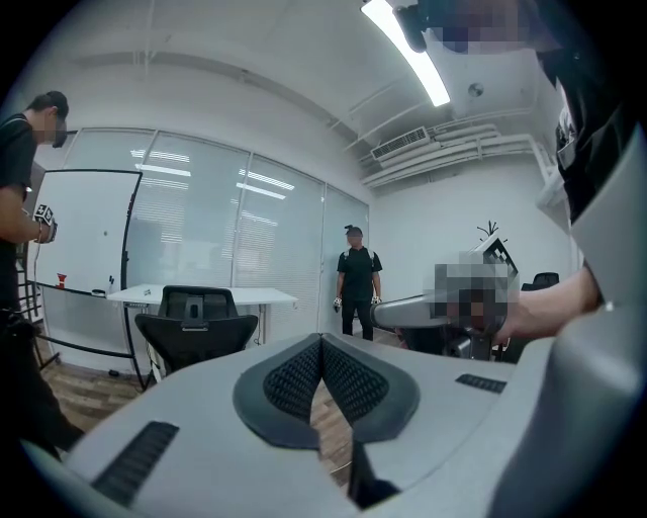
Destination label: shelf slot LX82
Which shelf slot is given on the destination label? LX82
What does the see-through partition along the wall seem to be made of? Glass panels in a frame
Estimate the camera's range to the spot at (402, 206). The picture puts the spot at (402, 206) at a depth of 7.8 ft.
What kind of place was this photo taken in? It looks like an office or meeting room with white walls and glass partitions.
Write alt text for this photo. A wide-angle view past a gripper shows people in dark clothes in a white room with a desk, a chair and a whiteboard.
